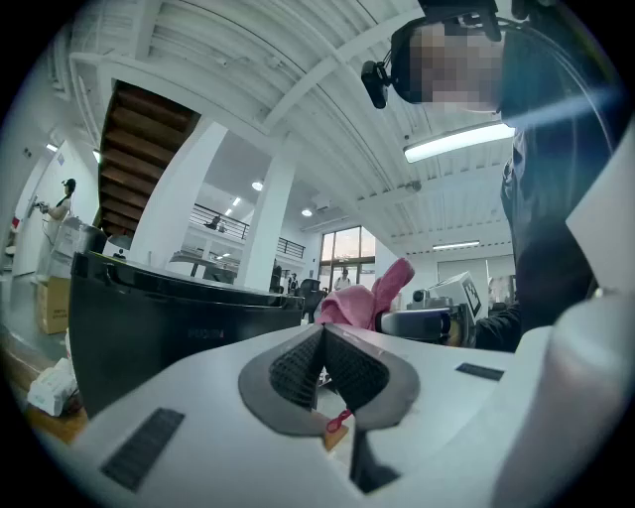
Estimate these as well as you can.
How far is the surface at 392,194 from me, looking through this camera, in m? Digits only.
2.19
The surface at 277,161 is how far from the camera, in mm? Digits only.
1386
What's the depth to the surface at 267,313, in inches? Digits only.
11
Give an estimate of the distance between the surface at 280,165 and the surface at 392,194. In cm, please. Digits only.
176
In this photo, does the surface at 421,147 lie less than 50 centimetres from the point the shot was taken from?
Nope.
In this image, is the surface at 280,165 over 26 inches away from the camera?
Yep.
